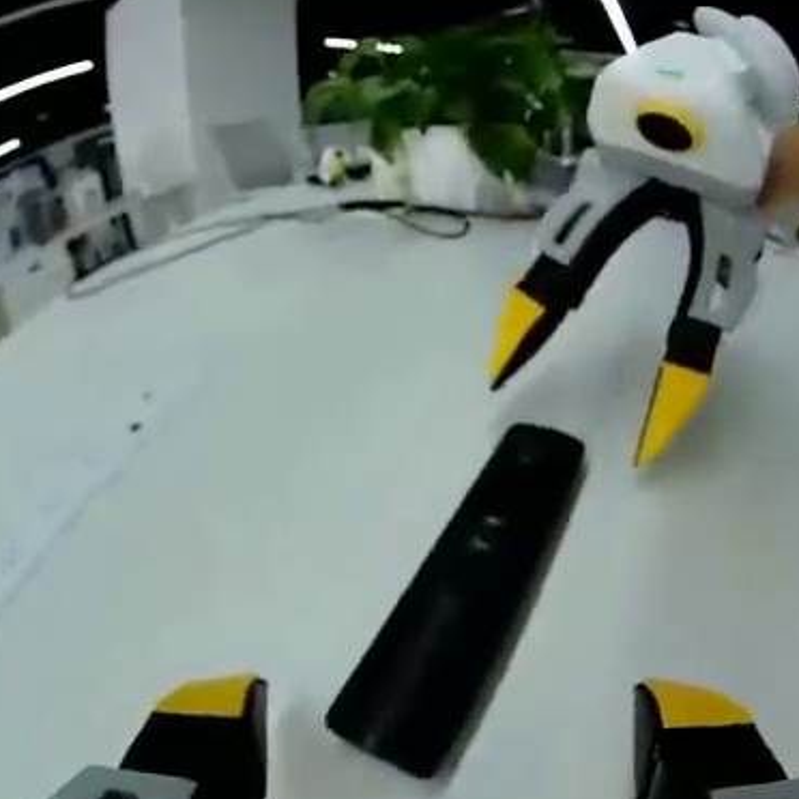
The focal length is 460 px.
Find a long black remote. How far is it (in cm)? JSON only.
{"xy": [411, 699], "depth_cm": 12.0}
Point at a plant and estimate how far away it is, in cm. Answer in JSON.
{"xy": [497, 80], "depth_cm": 39.3}
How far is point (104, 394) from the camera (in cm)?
27.0
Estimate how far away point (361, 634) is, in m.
0.15
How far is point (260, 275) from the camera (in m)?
0.41
